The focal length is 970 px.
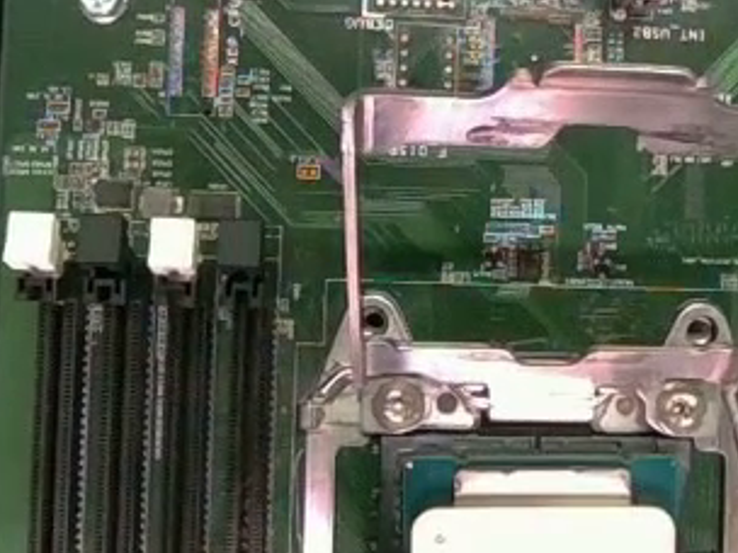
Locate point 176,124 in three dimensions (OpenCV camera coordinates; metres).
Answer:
(-0.032, -0.025, 0.163)

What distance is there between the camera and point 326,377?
16.2 centimetres

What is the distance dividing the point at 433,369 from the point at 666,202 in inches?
1.92

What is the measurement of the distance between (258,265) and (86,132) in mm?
41

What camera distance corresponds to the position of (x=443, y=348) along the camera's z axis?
15.9 cm

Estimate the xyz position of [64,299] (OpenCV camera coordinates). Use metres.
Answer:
(-0.047, 0.003, 0.159)

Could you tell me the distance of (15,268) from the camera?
0.150 meters

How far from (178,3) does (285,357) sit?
6.2cm

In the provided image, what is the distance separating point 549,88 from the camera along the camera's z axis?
0.352 ft

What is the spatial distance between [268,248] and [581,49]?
6.3cm

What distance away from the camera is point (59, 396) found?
162mm

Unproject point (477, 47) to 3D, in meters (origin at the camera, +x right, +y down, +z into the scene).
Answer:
(0.018, -0.039, 0.160)

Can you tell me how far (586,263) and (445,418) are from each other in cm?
3.5

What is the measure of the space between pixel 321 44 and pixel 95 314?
0.187 ft

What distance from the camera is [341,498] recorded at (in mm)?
164

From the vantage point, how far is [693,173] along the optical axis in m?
0.160

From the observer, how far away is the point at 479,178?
0.530 feet

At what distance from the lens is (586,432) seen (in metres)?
0.158
